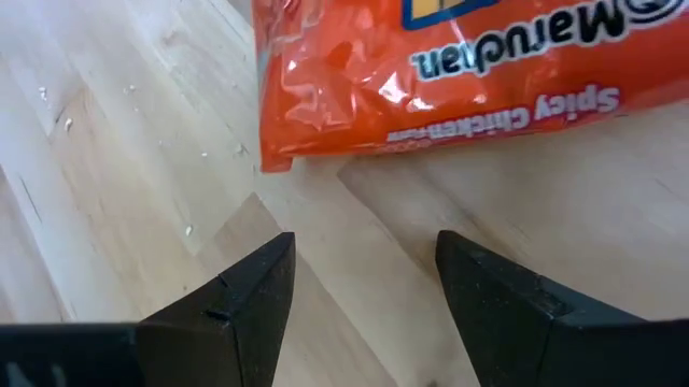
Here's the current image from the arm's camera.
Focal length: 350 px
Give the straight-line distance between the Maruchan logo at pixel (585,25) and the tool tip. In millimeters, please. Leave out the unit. 77
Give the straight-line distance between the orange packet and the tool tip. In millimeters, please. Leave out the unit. 53
